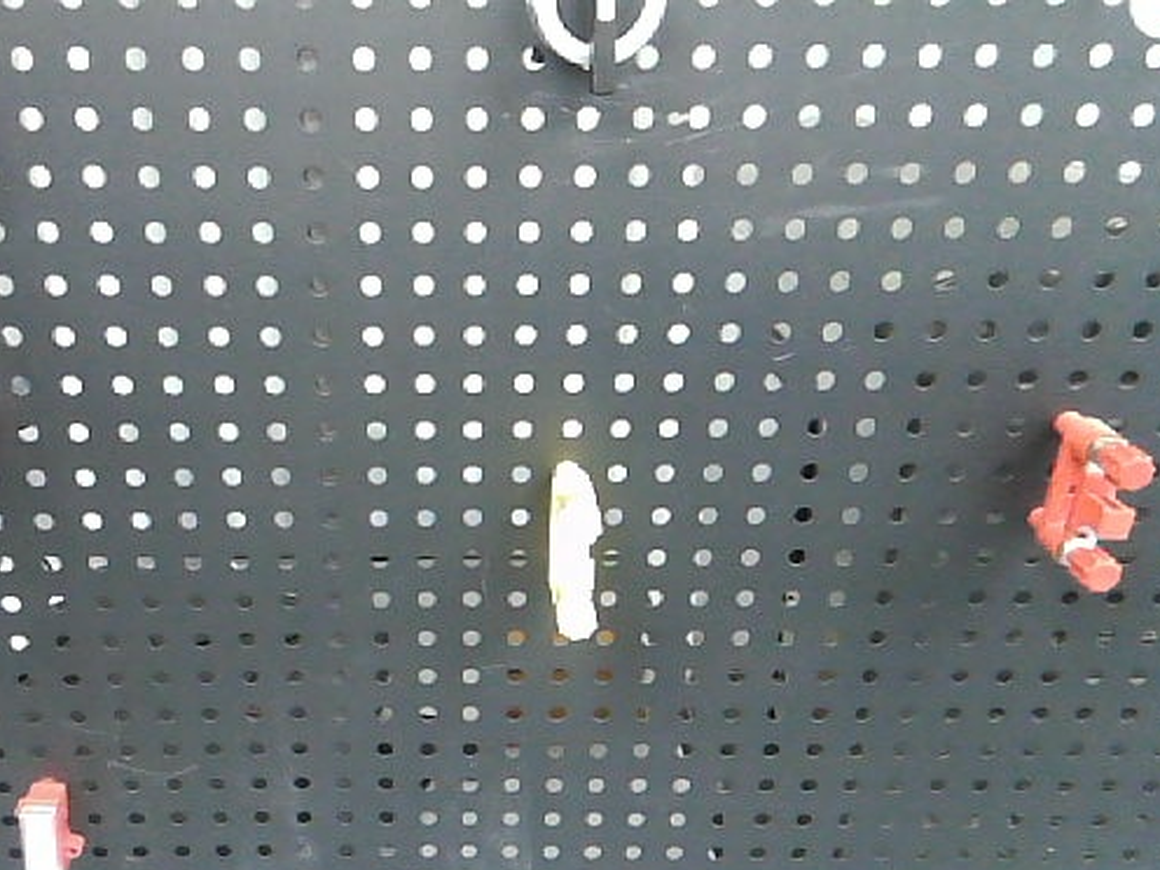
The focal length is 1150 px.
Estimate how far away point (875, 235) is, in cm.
34.6
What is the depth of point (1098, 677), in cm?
41.5
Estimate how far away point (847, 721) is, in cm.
42.3
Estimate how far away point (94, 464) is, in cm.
37.1
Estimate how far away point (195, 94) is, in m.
0.327
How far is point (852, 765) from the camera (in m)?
0.430
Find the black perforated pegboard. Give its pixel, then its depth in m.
(270, 340), 0.357 m
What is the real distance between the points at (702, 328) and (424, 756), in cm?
18.4
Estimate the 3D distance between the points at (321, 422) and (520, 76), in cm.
11.9
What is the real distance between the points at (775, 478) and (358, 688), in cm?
16.2
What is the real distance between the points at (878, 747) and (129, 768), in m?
0.279
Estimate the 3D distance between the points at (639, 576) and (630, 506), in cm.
2.7
